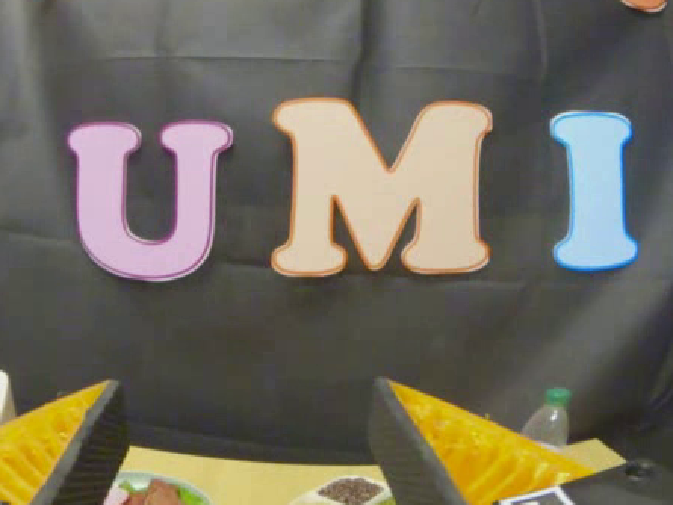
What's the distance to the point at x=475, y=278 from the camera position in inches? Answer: 31.1
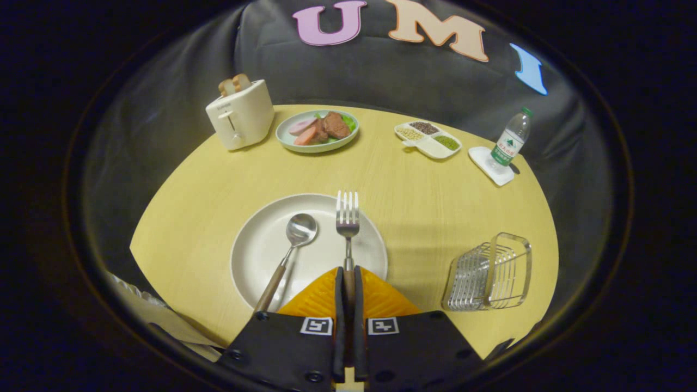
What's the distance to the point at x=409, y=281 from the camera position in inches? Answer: 9.2
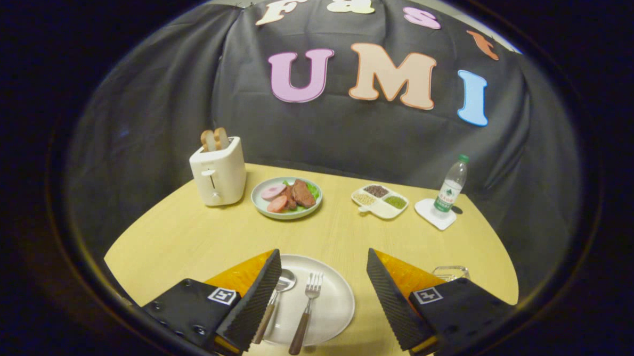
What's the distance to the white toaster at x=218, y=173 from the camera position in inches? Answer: 16.6
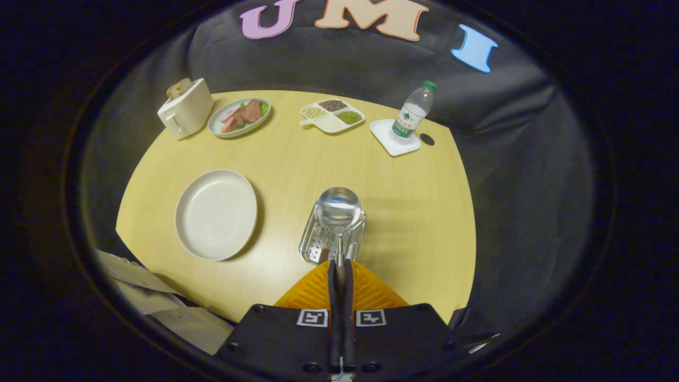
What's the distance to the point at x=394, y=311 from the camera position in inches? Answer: 2.4
